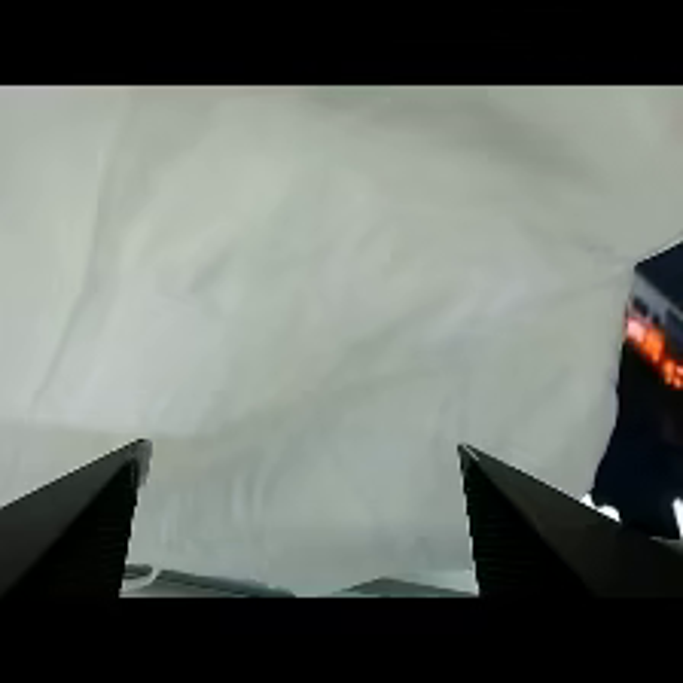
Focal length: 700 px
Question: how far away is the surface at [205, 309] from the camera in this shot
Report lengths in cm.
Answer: Roughly 26.2 cm.

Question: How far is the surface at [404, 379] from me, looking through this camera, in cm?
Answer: Close to 25.0 cm.

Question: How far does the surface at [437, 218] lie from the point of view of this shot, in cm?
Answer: Looks like 22.5 cm.

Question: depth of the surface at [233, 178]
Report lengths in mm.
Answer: The camera is 240 mm from the surface at [233, 178].

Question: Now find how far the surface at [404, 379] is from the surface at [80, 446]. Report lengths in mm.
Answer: Roughly 147 mm in a straight line.

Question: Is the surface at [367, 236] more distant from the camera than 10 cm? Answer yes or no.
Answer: yes

